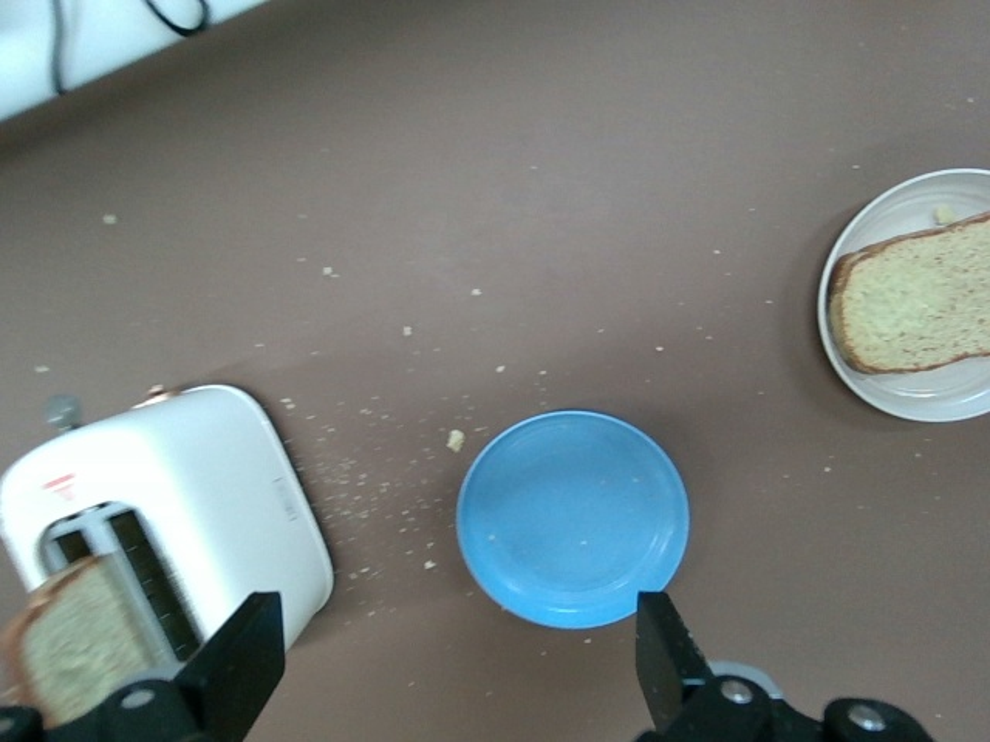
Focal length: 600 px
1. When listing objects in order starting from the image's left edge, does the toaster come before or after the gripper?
before
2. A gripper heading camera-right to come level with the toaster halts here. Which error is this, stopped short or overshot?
overshot
